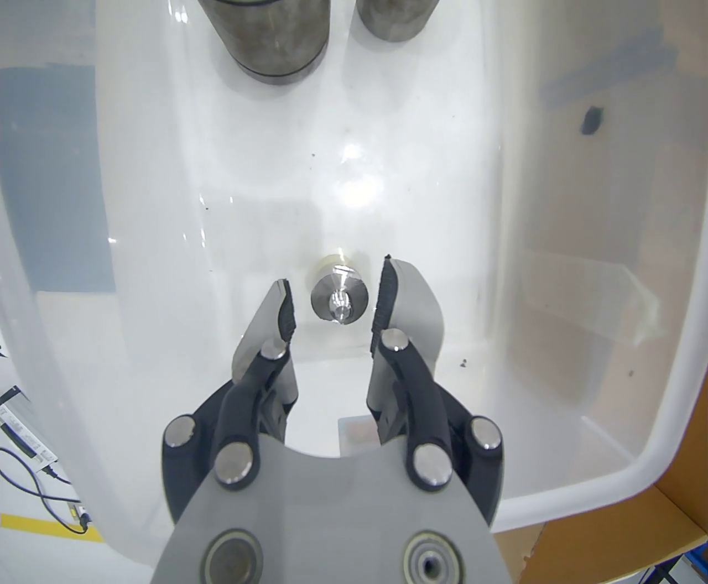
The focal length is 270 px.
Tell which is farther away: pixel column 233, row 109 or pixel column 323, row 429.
pixel column 323, row 429
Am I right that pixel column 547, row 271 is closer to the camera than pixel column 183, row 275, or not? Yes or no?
Yes
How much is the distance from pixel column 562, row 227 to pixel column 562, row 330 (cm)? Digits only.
4.8
